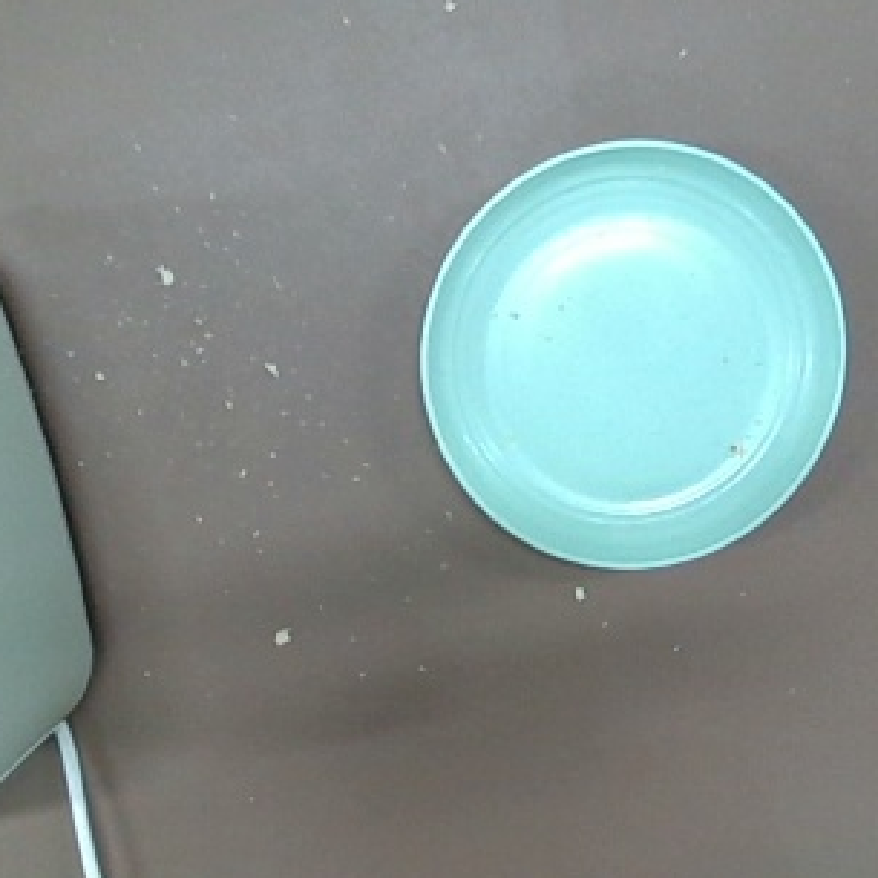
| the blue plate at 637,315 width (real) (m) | 0.199 |
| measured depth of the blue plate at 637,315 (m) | 0.534 |
